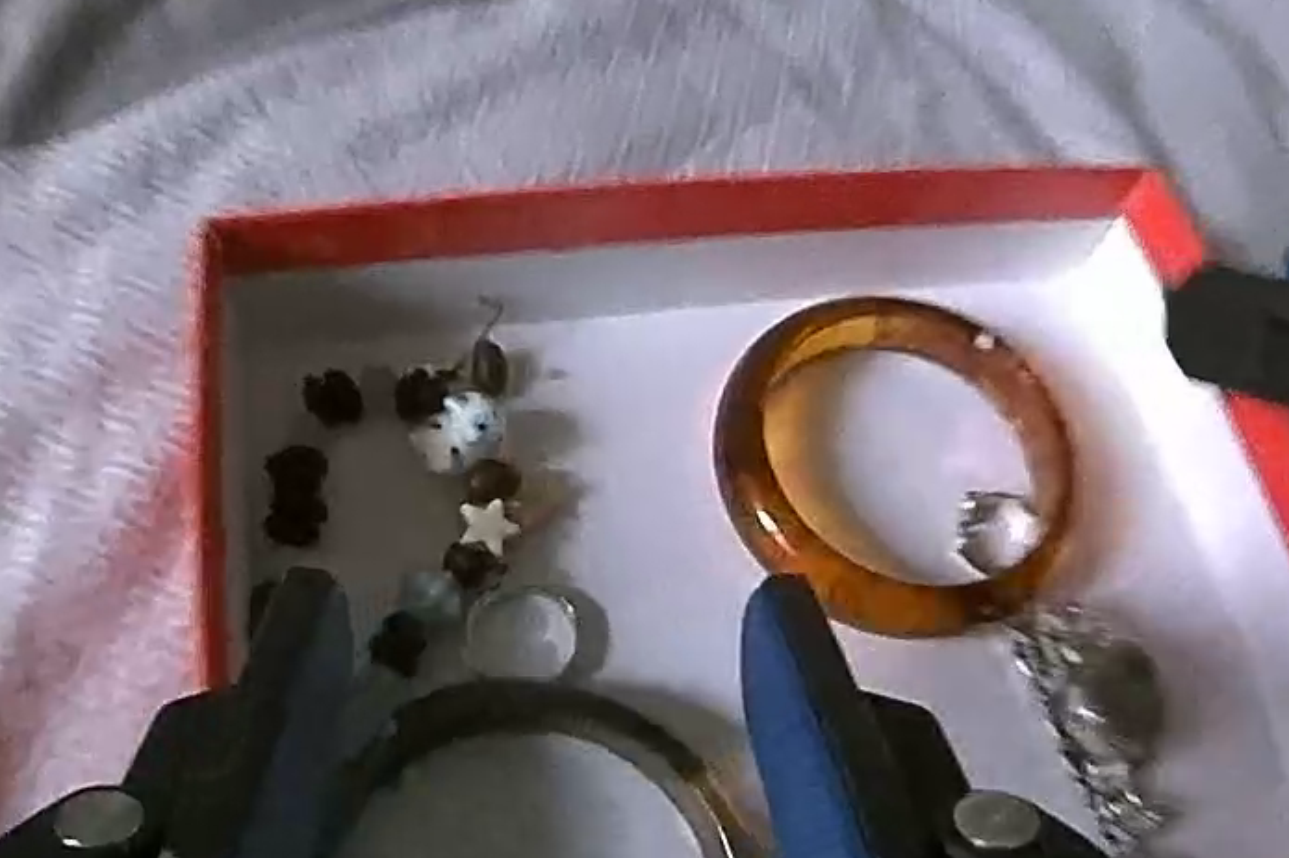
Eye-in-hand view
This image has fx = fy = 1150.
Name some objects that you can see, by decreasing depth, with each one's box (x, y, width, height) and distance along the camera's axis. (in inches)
1. amber bangle: [714, 297, 362, 340], 8.1 in
2. silver ring: [462, 584, 135, 100], 7.6 in

